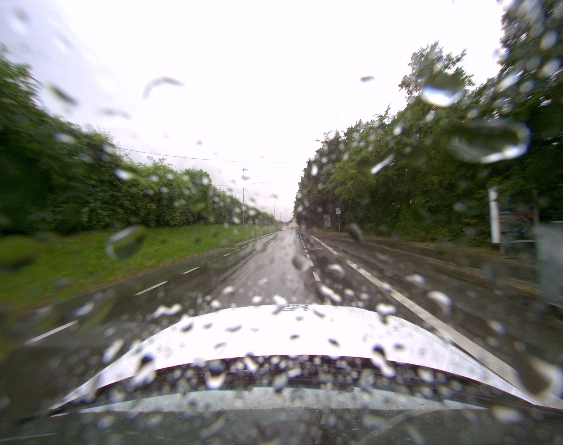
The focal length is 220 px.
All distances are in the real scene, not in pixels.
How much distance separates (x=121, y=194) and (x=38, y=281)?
515 cm

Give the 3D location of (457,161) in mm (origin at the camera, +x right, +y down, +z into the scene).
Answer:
(7131, -2441, 8669)

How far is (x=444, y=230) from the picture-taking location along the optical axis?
1088cm

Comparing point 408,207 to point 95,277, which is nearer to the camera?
point 95,277

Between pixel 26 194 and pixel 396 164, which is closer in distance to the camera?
pixel 26 194

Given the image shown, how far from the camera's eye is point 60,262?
19.9ft

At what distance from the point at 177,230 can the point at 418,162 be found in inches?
540

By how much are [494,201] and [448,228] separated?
4042 millimetres

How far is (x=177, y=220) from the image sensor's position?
14.1 metres

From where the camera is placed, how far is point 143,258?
8097mm

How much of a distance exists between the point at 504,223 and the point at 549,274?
5.30 m

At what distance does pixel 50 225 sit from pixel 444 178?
14.8m

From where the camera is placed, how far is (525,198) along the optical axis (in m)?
7.06

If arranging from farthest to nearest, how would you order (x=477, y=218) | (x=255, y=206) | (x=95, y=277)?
(x=255, y=206), (x=477, y=218), (x=95, y=277)

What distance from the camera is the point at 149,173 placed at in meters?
12.2

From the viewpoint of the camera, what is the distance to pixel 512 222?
23.2ft

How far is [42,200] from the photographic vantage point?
646 cm

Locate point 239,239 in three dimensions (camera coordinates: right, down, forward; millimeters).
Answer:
(-3705, 1507, 19702)

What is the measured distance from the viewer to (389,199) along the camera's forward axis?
16.6m

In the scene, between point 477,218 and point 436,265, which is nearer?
point 436,265

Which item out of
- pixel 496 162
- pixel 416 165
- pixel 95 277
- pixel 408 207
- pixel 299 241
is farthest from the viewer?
pixel 299 241

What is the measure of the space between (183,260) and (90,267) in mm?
3723

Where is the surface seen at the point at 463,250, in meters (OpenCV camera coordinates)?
(7.47, 1.13, 8.79)
